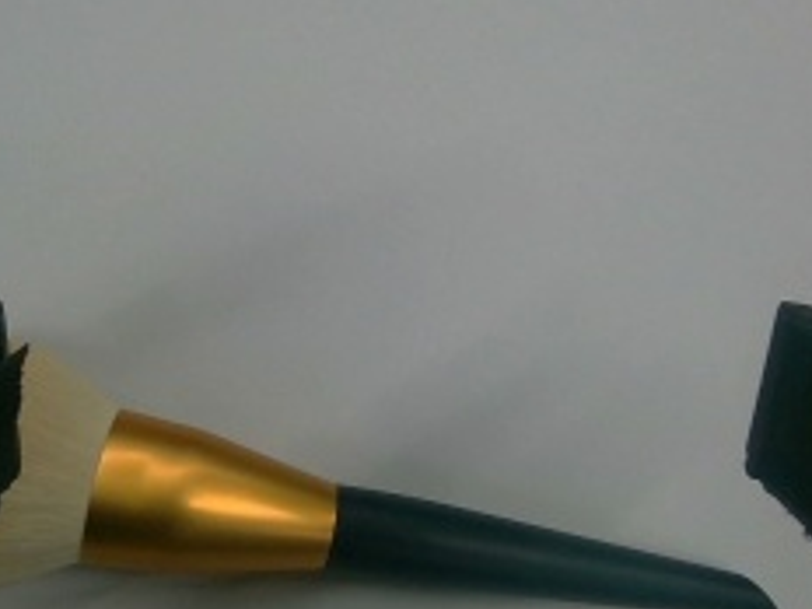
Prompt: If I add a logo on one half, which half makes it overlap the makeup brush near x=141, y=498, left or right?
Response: left

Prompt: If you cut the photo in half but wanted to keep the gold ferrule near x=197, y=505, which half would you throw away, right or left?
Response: right

